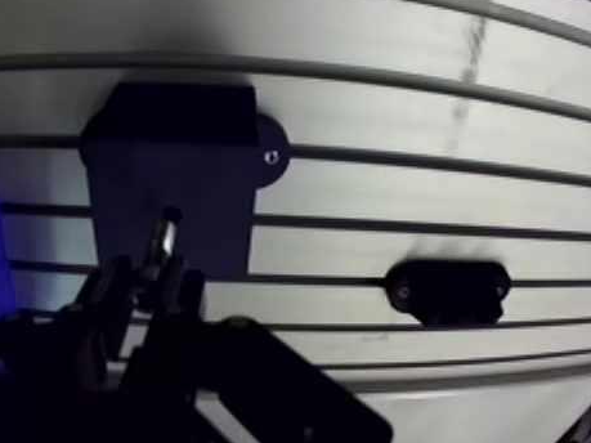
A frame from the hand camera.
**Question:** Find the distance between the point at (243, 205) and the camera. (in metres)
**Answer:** About 0.217 metres.

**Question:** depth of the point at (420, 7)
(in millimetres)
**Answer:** Somewhere near 238 millimetres.

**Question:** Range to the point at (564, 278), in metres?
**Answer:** Maybe 0.380 metres.

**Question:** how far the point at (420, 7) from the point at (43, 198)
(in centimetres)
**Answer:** About 25.0 centimetres apart.

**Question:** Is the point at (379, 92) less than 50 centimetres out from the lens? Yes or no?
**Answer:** yes

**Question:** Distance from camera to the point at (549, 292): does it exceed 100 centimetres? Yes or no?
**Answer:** no

